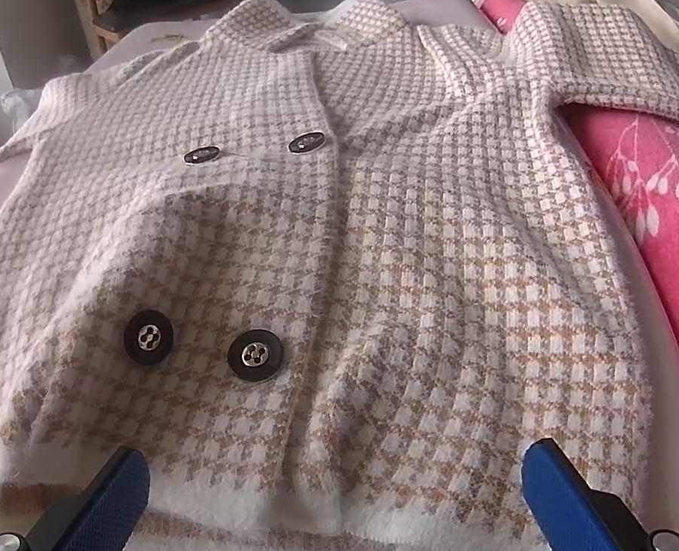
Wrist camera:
depth separation the spot at x=522, y=425 to the spot at x=402, y=264	6.0 cm
depth separation the spot at x=495, y=369 to the spot at x=629, y=175	10.1 cm
depth separation the spot at x=331, y=401 to the spot at x=241, y=308	3.7 cm
the spot at x=524, y=439 distance to camera	19.0 cm
the spot at x=331, y=401 distance from the spot at x=495, y=369	8.3 cm
